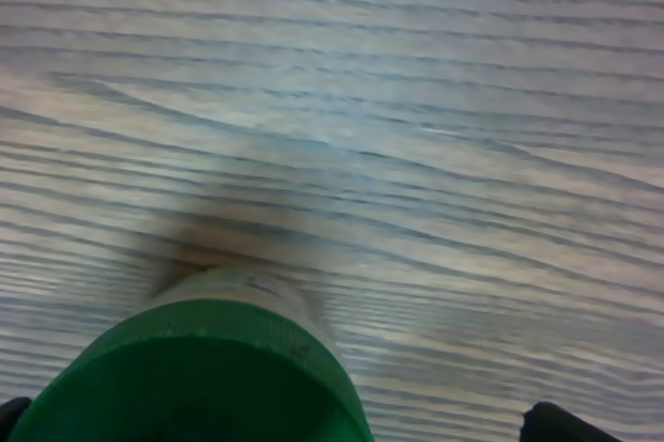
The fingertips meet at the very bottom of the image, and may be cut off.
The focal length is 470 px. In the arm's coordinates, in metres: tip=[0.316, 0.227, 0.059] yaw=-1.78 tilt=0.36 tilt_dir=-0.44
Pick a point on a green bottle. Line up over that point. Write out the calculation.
Green bottle: at (199, 420)
Going straight down, the gripper lands at: (295, 425)
Gap right in the image: about -0.016 m
Gap up in the image: about 0.012 m
Image right, in the arm's axes = (cos(yaw), sin(yaw)) = (cos(-1.78), sin(-1.78)) = (-0.208, -0.978)
Image up, in the arm's axes = (-sin(yaw), cos(yaw)) = (0.978, -0.208)
Move = gap right * image right + gap up * image up = -0.016 * (-0.208, -0.978) + 0.012 * (0.978, -0.208) = (0.015, 0.013) m
Goal = tip + move = (0.316, 0.227) + (0.015, 0.013) = (0.331, 0.240) m
Distance to move = sqrt(0.015^2 + 0.013^2) = 0.01985 m
Lined up before the move (within 0.02 m)? 0.01985 < 0.02, so yes
